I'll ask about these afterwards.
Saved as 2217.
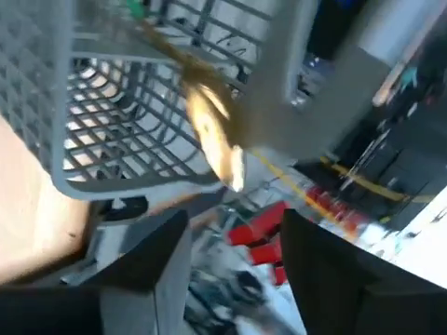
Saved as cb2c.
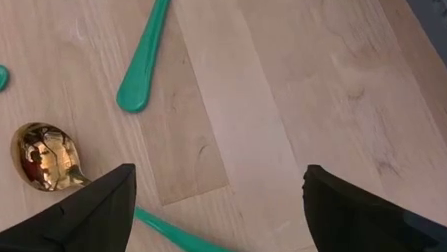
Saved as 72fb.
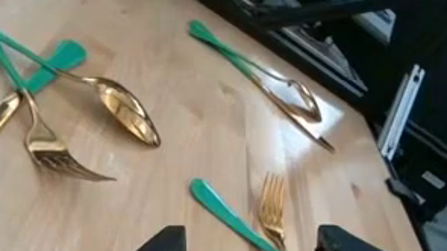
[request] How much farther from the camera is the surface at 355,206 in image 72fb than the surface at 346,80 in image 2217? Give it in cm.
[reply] 36.2 cm
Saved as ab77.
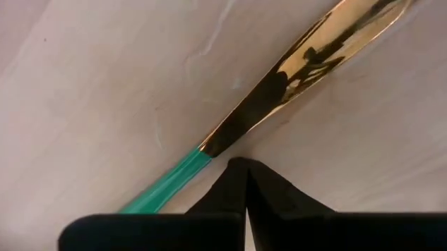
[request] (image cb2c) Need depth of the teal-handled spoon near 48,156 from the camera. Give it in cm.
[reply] 20.7 cm
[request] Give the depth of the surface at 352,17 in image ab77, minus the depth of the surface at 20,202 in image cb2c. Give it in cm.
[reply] -13.9 cm
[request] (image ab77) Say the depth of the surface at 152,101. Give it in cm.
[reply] 8.6 cm
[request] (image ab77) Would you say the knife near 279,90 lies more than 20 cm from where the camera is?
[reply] No
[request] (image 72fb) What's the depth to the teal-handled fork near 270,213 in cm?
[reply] 37.7 cm
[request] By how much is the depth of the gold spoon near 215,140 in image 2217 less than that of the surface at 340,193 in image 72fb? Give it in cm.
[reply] 33.6 cm
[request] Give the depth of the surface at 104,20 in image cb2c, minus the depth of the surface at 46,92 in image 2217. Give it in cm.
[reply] 13.3 cm
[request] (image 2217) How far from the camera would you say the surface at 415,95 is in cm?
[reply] 234.6 cm
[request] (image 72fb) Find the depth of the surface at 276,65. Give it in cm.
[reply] 66.2 cm
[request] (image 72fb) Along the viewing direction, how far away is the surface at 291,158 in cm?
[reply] 48.5 cm
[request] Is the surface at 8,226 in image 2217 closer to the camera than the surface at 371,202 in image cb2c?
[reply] No
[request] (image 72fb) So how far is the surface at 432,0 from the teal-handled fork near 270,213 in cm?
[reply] 46.7 cm
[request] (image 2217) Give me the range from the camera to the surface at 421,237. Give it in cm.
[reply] 291.7 cm
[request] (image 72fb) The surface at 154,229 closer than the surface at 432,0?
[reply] Yes
